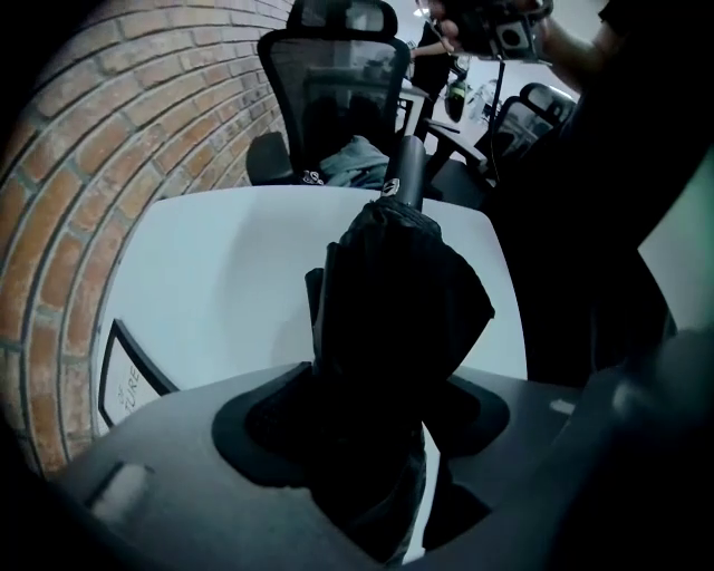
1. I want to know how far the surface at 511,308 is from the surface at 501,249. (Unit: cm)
about 9.4 cm
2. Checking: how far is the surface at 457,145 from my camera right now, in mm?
about 393 mm
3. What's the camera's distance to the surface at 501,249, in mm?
about 212 mm
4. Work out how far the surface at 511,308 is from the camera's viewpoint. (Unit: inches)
about 7.1 in
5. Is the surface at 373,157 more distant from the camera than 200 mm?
yes
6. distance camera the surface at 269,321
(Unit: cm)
about 14.5 cm
